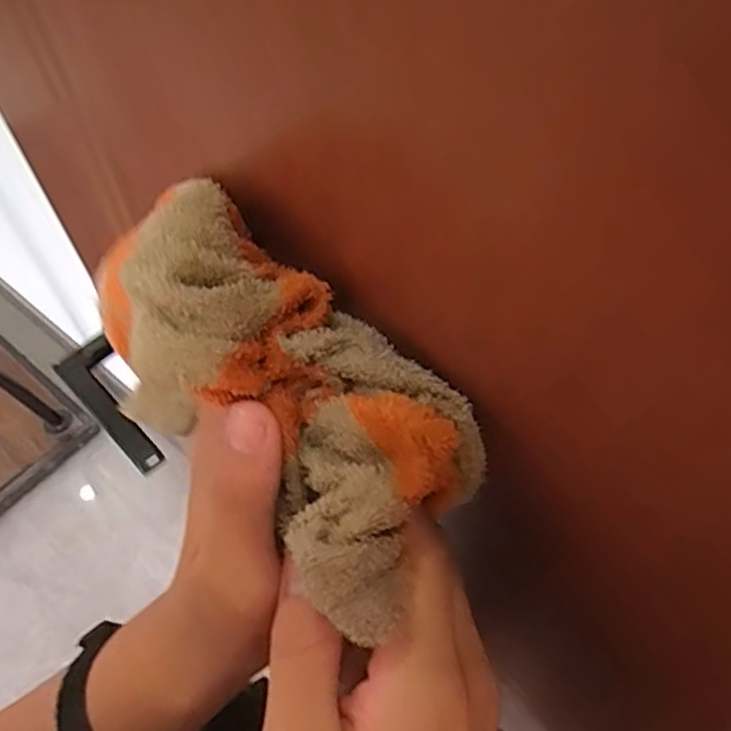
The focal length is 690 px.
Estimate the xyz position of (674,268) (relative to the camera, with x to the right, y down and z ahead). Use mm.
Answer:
(359, -113, 799)

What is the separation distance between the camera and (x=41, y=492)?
63.70 inches

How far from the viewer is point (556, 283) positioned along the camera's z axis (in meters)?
0.812

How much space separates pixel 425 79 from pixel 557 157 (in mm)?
192

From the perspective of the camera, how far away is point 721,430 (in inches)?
31.22

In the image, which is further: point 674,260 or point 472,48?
point 674,260

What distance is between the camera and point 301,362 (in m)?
0.215

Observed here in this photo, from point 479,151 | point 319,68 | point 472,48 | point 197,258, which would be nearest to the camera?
point 197,258

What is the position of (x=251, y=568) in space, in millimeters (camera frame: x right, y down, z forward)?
(-36, 65, 219)

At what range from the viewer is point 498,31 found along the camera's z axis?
63.9 centimetres

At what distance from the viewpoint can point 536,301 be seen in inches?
32.24

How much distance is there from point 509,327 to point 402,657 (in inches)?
25.75

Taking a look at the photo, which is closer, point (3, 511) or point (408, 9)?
point (408, 9)

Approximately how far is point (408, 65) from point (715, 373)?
1.639 ft

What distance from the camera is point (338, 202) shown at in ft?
2.322

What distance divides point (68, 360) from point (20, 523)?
1219 millimetres

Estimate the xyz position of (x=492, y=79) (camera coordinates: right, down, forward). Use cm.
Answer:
(12.6, -28.1, 67.6)

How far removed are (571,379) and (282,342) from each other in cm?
68.1

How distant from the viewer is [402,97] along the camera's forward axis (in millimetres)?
648

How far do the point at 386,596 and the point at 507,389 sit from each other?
671mm

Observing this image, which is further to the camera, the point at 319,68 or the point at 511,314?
the point at 511,314

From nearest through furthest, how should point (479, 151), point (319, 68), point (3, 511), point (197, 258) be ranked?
point (197, 258) → point (319, 68) → point (479, 151) → point (3, 511)

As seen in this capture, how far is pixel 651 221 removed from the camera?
0.790 m
